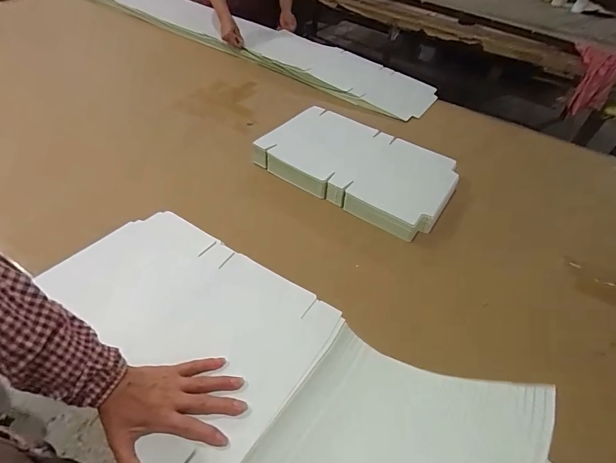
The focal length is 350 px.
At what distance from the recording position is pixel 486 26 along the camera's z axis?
6.403 feet

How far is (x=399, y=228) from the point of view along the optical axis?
776mm

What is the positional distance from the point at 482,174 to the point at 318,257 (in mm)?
479

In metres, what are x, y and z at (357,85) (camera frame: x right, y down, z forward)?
(0.211, -0.622, 1.513)

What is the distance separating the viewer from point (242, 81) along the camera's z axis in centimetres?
135.1

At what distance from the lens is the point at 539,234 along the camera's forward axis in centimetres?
80.7

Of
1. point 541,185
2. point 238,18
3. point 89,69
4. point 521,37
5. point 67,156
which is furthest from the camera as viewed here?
point 521,37

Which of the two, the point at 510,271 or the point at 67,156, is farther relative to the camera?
the point at 67,156

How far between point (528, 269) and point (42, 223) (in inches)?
69.93

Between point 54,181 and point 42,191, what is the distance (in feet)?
0.211

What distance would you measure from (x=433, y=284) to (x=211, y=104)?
918 millimetres

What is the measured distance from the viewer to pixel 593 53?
1.764 meters

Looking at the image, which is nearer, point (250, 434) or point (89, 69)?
point (250, 434)

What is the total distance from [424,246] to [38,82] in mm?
1539

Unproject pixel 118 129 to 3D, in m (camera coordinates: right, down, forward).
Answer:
(-0.777, -0.418, 1.451)

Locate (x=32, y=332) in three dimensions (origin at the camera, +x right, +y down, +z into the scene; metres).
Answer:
(-0.288, 0.106, 0.371)

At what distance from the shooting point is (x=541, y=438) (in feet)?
1.186

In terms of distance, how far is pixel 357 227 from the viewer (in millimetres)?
829

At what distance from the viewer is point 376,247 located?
0.813 meters

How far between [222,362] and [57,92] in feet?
4.708

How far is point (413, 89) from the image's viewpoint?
4.218 ft

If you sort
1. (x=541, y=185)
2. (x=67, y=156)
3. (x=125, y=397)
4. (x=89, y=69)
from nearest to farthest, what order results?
1. (x=125, y=397)
2. (x=541, y=185)
3. (x=89, y=69)
4. (x=67, y=156)
